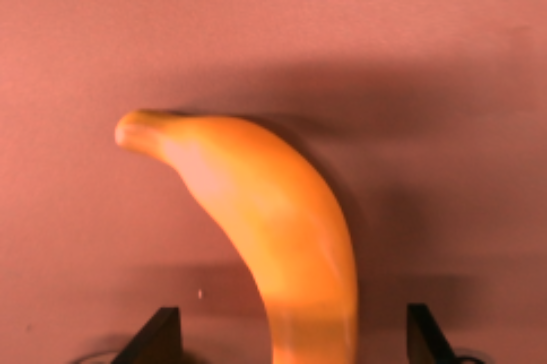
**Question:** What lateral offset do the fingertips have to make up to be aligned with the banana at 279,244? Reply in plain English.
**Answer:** Approximately 0.3 centimeters left.

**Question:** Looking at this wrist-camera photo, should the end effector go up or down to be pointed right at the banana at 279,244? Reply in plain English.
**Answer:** I'd say up.

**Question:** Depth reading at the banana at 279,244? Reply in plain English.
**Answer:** 12.7 centimeters or so.

